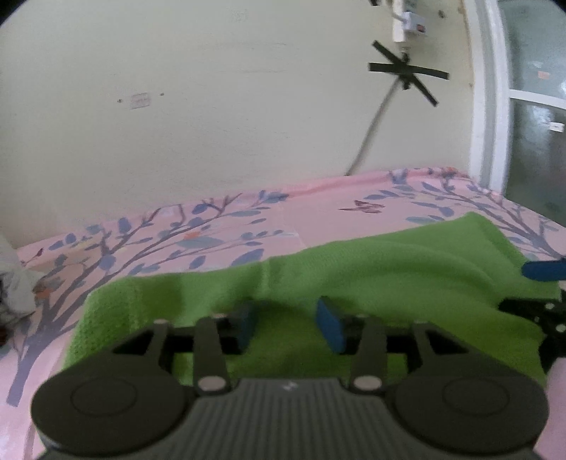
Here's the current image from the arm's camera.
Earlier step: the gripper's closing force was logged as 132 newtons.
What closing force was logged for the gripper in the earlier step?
The logged closing force was 132 newtons.
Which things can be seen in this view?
A green piece of fabric, a pink patterned sheet, black gripper parts, a pale wall and a white-framed window or door are in view.
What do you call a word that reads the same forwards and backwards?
A palindrome
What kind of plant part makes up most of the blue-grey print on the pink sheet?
Leaves
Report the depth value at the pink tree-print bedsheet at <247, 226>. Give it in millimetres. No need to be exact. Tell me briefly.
Maybe 373 mm.
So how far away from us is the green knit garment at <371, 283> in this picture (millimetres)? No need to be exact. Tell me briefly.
Estimated at 161 mm.
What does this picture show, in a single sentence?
A green cloth item lies on a pink, leaf-patterned sheet in front of a pale wall, with black gripper parts in the foreground.
